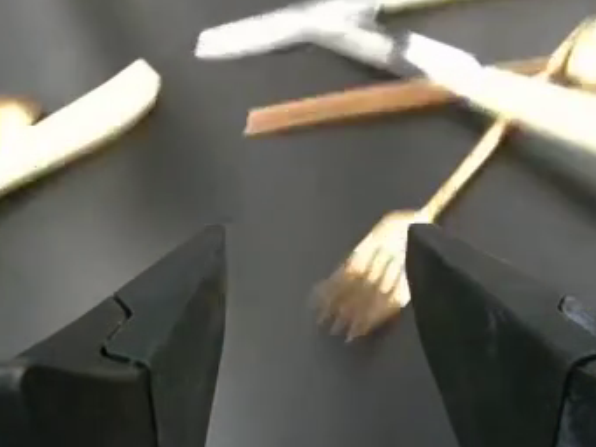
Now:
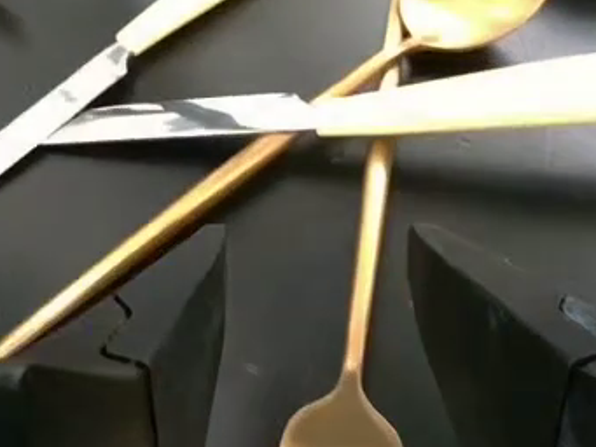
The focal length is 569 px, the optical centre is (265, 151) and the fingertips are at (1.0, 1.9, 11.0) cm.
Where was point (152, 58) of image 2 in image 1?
[393, 18]
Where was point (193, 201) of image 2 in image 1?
[358, 104]
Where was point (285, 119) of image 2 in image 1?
[456, 83]
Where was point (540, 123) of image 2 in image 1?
out of view
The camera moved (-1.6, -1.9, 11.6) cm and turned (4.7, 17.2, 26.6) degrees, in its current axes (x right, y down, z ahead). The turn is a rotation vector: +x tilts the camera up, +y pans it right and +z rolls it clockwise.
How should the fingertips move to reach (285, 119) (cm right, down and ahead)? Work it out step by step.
Match in image 1: (456, 83)
Lens distortion: small
Without the rotation = (456, 83) rotated by (-4.7, -17.2, -26.6) degrees = (246, 95)
Parallax in x = 246 - 285 = -39 px
Pixels from centre = 246 - 265 = -19 px
Depth = (focal length × move right - pixels from centre × move ahead) / parallax = (569 × (-1.6) - (-19) × 11.6) / (-39) = (-910.4 - (-220.4)) / (-39) = -690 / (-39) = 17.7 cm
Right of the camera = (x - centre x) × depth / focal length = (285 - 265) × 17.7 / 569 = 0.6 cm
Down from the camera = (y - centre y) × depth / focal length = (119 - 151) × 17.7 / 569 = -1.0 cm
Offset = (right, down, depth) - fingertips = (0.6, -1.0, 17.7) - (1.0, 1.9, 11.0) = (-0.4, -2.9, 6.7) cm
If I closed now, would that point be between the fingertips? no
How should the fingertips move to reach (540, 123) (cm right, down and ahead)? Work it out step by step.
Match in image 1: out of view, so can't triangulate
Depth by eye ≈ 15.0 cm
Right of the camera = (x - centre x) × depth / focal length = (540 - 265) × 15.0 / 569 = 7.2 cm
Down from the camera = (y - centre y) × depth / focal length = (123 - 151) × 15.0 / 569 = -0.7 cm
Offset = (right, down, depth) - fingertips = (7.2, -0.7, 15.0) - (1.0, 1.9, 11.0) = (6.2, -2.6, 4.0) cm
If I closed now, would that point be between the fingertips? no
